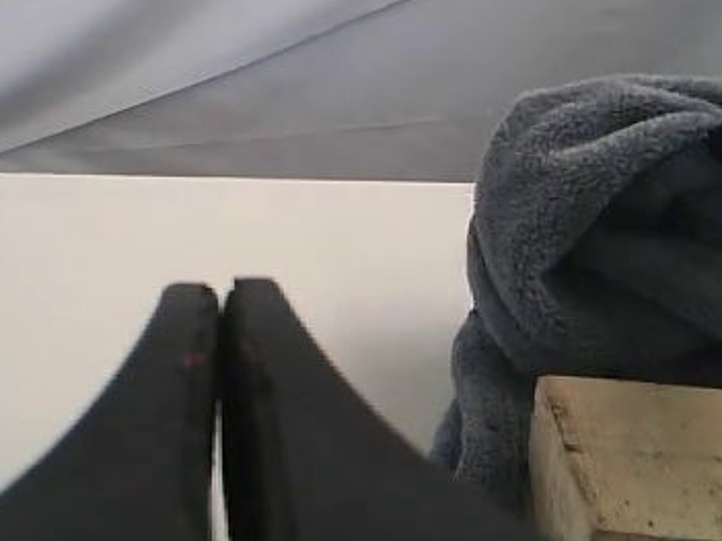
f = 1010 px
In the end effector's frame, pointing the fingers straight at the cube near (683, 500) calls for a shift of 9.0 centimeters to the right and 6.8 centimeters down.
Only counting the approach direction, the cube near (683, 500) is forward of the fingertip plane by 6.1 centimeters.
